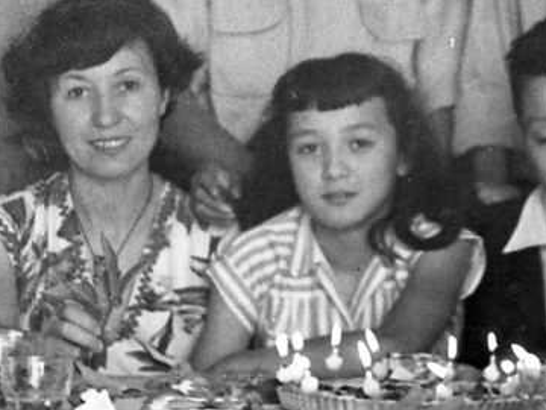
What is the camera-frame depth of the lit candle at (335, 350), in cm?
578.9
